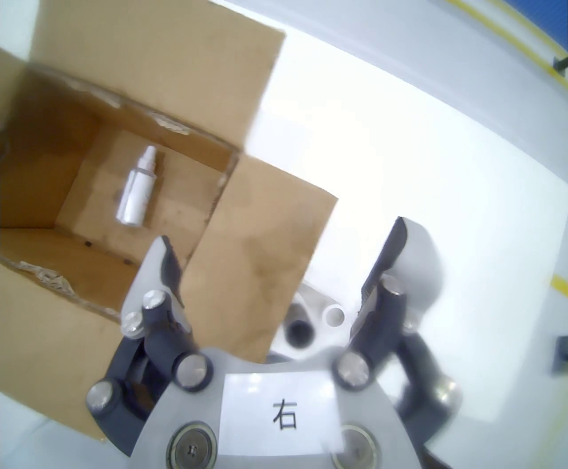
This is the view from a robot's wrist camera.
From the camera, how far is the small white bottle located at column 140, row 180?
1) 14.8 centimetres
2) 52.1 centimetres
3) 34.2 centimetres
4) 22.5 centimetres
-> 3
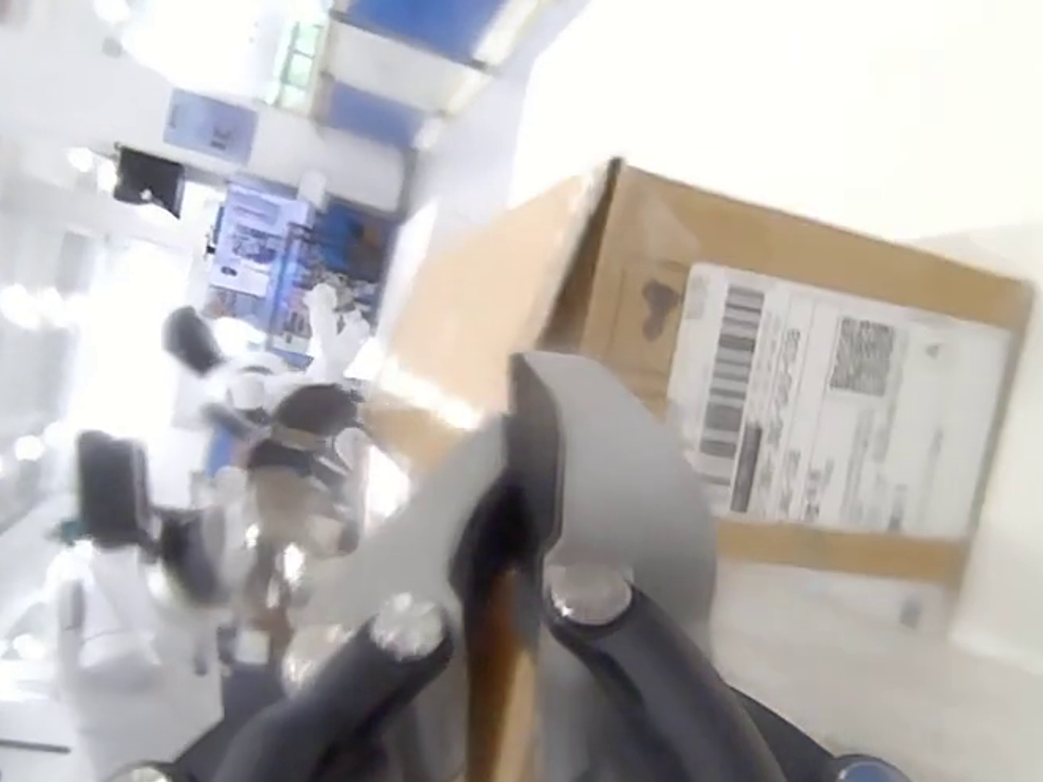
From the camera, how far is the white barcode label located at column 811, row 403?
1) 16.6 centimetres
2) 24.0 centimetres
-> 2
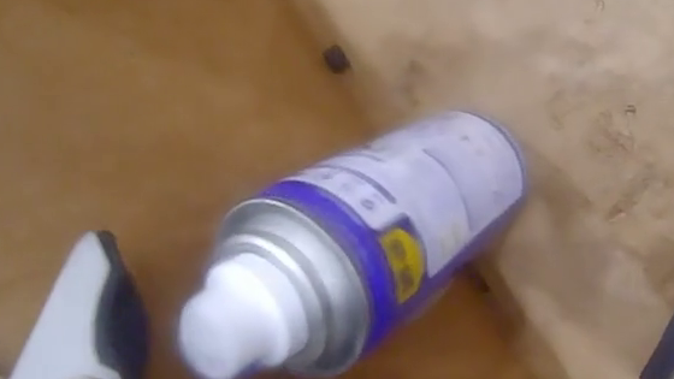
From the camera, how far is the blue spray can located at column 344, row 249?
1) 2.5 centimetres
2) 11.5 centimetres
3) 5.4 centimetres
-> 2
